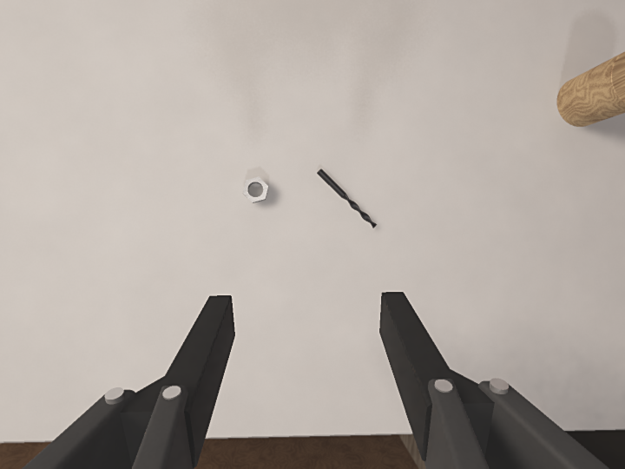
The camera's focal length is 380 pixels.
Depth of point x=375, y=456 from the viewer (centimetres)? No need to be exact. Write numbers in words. Eighty-four centimetres.
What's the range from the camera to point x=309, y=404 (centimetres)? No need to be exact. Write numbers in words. Twenty-eight centimetres.
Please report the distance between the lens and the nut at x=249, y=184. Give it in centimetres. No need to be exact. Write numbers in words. Twenty-seven centimetres.
